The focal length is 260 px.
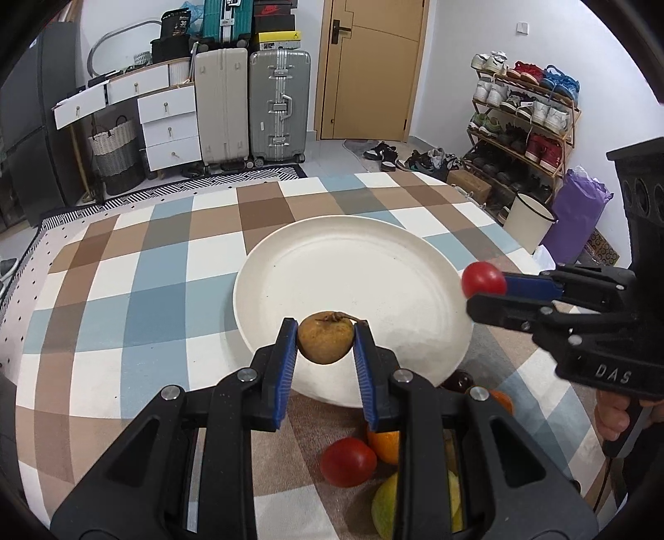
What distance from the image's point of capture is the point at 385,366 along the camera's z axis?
8.4cm

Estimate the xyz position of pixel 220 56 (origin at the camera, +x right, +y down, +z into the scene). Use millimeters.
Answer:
(-694, -1357, 1180)

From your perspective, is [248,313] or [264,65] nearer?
[248,313]

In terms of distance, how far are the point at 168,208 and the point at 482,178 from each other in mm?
1966

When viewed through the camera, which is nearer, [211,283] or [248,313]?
[248,313]

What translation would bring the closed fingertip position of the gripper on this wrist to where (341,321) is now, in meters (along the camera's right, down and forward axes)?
(0.008, -0.007, -0.017)

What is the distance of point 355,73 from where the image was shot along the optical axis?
2087mm

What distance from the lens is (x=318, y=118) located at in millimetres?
2345

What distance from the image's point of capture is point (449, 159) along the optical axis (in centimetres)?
194.5

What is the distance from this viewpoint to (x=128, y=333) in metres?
0.207

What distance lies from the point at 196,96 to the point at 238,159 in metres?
0.621

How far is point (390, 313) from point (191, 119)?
1.925 m

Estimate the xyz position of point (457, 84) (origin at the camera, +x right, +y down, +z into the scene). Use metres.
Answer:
(1.328, -1.762, 1.844)

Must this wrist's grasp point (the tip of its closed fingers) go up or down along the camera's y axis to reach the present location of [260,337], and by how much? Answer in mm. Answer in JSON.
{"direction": "down", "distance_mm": 31}

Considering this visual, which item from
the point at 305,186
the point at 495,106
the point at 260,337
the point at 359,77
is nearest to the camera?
the point at 260,337

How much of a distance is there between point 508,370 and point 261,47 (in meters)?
2.109

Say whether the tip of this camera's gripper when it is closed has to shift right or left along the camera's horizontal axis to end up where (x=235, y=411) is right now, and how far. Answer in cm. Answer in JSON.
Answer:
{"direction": "left", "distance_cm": 2.4}

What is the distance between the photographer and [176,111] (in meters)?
1.362

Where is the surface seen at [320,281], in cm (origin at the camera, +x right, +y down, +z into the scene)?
(-0.5, 2.2, 28.3)

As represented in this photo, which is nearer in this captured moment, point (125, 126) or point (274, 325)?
point (274, 325)

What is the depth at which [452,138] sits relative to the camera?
2.181m

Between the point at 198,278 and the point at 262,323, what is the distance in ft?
0.364

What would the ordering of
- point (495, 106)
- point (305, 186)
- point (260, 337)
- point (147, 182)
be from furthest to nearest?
point (147, 182)
point (495, 106)
point (305, 186)
point (260, 337)

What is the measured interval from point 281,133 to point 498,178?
163.9 centimetres

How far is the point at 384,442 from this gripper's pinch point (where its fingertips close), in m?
0.101

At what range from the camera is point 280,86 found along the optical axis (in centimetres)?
148.5

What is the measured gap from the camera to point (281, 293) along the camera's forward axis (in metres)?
0.262
